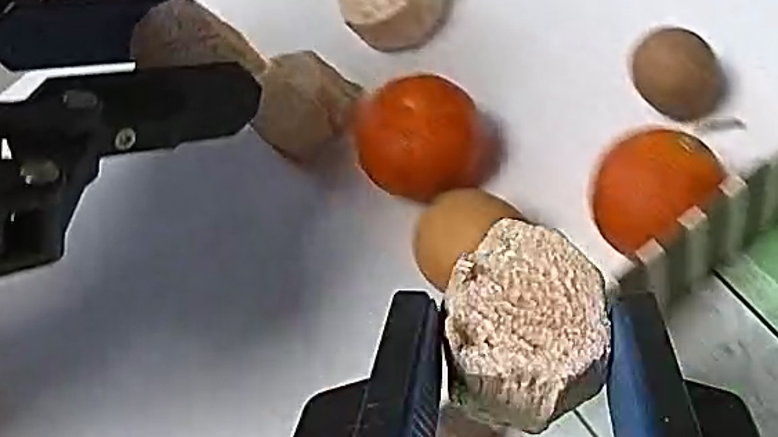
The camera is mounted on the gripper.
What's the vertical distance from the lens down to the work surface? Approx. 0.185 metres
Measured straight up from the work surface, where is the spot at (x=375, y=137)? Approx. 0.023 metres
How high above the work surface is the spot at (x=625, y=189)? Approx. 0.025 metres
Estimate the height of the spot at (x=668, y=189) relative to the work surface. Approx. 0.026 metres
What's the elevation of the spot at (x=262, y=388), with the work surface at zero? Approx. 0.000 metres
